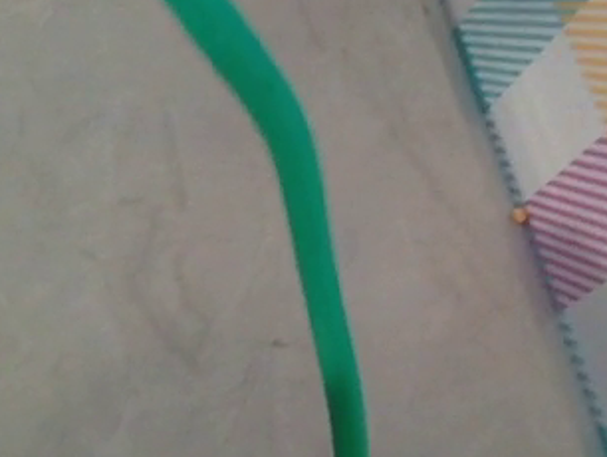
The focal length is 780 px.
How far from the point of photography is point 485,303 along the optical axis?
0.501 m

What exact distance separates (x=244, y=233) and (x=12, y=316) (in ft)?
0.455

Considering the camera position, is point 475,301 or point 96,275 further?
point 475,301

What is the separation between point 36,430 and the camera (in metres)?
0.356

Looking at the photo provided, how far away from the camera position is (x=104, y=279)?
0.410m

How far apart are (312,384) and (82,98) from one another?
21.2 cm

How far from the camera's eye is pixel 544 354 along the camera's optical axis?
49.8 cm

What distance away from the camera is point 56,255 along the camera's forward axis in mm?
407

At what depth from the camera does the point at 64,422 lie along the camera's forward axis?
36.3 centimetres

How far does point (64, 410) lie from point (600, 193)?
1.192 ft

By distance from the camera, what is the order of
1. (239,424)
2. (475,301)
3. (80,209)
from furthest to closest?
(475,301), (80,209), (239,424)

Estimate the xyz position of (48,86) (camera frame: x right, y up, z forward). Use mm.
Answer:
(-145, 80, 462)

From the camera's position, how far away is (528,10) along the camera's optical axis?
58.8cm

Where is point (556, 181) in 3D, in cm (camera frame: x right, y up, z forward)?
(18.0, 3.2, 55.5)

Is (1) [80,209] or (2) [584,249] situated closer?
(1) [80,209]

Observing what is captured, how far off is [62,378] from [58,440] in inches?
1.21

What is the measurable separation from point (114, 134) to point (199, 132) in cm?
5.2

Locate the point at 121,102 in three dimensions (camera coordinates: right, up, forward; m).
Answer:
(-0.107, 0.073, 0.476)

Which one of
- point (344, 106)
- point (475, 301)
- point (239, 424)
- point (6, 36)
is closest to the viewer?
point (239, 424)

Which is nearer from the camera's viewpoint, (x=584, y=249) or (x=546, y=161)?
(x=584, y=249)

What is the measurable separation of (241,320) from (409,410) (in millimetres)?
109

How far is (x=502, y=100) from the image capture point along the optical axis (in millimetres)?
610

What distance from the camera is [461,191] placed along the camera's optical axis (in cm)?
54.7
